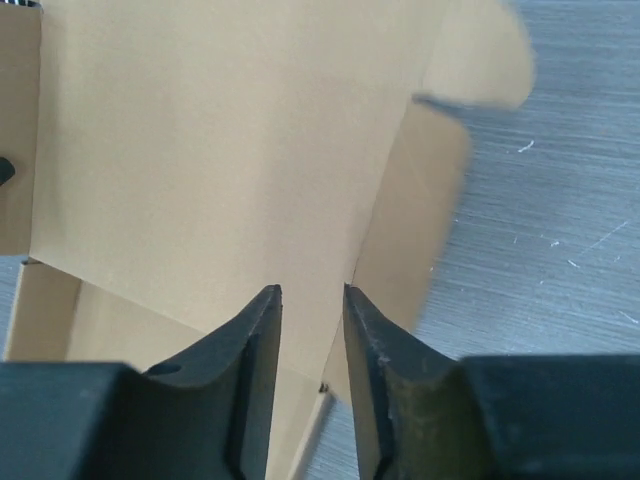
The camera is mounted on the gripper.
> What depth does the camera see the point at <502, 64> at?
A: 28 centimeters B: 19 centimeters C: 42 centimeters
A
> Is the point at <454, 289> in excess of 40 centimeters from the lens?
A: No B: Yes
A
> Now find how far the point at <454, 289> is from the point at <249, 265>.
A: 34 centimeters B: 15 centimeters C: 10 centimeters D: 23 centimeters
B
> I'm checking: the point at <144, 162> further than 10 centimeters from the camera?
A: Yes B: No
A
